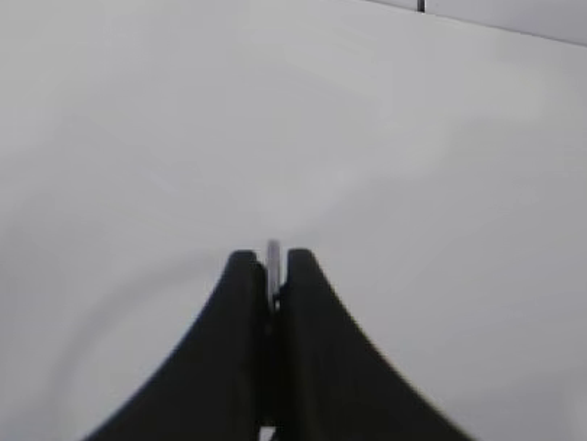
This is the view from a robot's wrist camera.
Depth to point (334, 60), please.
I'd say 39.1 cm.
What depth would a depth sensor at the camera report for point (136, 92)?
Looks like 40.3 cm.
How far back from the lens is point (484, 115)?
The camera is 35.5 cm from point (484, 115).
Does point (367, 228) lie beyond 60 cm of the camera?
no
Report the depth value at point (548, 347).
Approximately 28.9 cm.
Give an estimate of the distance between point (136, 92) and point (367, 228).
Roughly 16.3 cm in a straight line.
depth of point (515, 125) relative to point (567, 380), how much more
It's 6.8 cm deeper.
